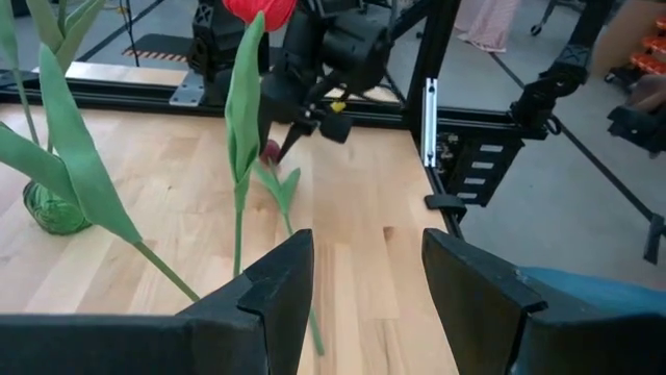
Tell me the sideways distance I'd have to cover to line up with the green leaf at (100, 203).
(A) left: 13.1 cm
(B) right: 13.1 cm
=> A
Where's the green stem at (139, 245) relative to the claw, left or right?
(A) left
(B) right
=> A
If the end effector travels 3 cm straight along where it's pointed, does it stop short of the green stem at (139, 245)?
(A) No
(B) Yes
=> B
how far do the fingers have to go forward to get to the green leaf at (100, 203)
(A) 3.8 cm
(B) 6.2 cm
=> B
